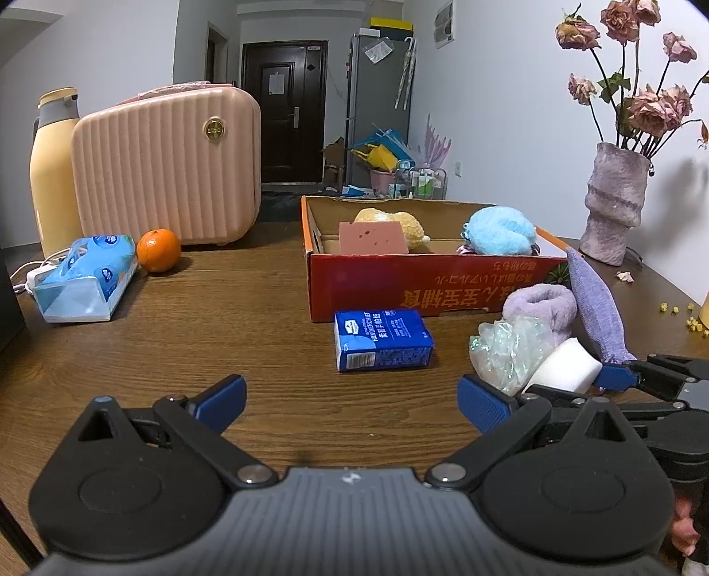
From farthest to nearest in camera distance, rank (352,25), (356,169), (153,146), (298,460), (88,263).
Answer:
(352,25), (356,169), (153,146), (88,263), (298,460)

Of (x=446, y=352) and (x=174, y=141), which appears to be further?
(x=174, y=141)

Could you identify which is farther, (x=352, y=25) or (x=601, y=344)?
(x=352, y=25)

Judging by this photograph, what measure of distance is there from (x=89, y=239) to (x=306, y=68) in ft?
15.021

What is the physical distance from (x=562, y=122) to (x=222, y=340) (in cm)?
120.8

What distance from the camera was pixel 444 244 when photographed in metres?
0.519

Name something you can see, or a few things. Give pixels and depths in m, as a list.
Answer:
- table (222, 319): 0.310 m
- red box (426, 284): 0.307 m

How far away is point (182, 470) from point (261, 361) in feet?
0.694

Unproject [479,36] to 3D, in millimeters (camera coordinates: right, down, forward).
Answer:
(671, -1373, 1260)

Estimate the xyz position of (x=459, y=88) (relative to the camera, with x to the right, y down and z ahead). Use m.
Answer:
(0.637, -1.238, 1.628)

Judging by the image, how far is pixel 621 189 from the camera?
1.468ft

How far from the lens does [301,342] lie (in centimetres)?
28.7

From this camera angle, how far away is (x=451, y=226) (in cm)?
52.6

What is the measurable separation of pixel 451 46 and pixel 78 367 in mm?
2358

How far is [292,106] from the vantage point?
13.089ft

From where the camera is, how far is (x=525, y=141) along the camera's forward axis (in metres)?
1.102

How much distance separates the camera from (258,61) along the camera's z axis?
3.574 meters

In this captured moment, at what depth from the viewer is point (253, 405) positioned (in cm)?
22.1
